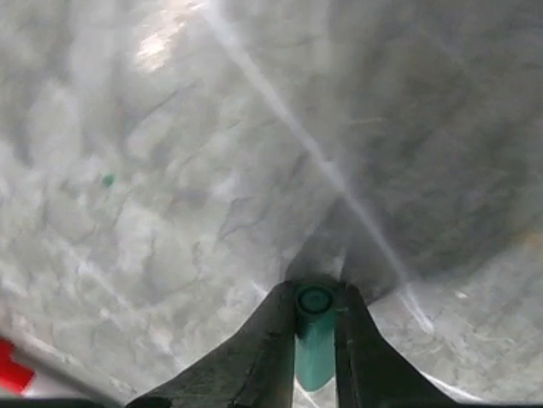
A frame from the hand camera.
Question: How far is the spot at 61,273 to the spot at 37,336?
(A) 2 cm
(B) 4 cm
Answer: (B)

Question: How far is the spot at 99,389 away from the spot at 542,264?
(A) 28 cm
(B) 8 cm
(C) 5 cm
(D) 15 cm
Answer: (D)

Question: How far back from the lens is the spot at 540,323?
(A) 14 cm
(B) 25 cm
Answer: (A)

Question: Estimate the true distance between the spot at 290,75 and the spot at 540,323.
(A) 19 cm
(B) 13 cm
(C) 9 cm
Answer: (C)

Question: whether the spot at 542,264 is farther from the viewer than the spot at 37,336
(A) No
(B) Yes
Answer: (A)

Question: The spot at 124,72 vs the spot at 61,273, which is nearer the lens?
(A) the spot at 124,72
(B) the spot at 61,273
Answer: (A)

